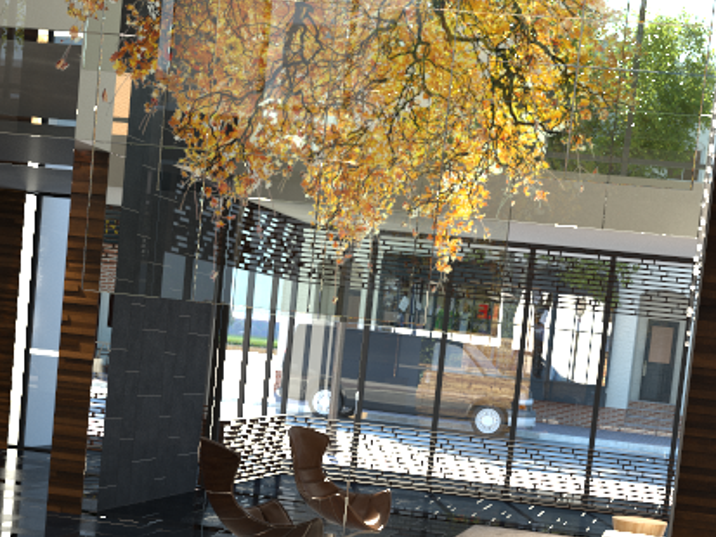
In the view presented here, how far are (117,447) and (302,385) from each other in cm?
92

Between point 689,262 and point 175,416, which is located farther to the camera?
point 175,416

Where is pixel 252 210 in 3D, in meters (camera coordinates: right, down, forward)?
(-0.39, -0.20, 5.73)

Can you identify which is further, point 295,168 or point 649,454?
point 649,454

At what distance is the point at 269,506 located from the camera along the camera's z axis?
659cm

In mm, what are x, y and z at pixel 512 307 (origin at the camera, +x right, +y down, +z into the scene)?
(658, 173, 6402)

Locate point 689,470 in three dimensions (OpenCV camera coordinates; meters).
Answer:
(2.03, 1.23, 9.01)

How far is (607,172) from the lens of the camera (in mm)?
5433

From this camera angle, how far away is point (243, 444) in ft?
21.8

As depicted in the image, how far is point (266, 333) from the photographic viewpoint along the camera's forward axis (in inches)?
262

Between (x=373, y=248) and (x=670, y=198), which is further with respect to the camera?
(x=670, y=198)

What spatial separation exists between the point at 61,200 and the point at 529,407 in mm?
11251

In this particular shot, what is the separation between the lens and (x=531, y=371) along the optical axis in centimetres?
636

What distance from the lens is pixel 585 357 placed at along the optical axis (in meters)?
6.31

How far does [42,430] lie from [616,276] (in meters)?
11.5

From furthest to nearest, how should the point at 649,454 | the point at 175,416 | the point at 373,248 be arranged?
the point at 175,416, the point at 649,454, the point at 373,248

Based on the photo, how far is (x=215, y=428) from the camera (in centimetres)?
667

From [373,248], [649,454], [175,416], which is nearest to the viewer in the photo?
[373,248]

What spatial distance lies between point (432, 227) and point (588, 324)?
110 cm

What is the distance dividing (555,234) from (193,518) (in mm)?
2039

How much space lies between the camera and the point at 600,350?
6.30 metres

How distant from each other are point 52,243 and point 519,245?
36.5 ft

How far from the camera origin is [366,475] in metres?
6.50
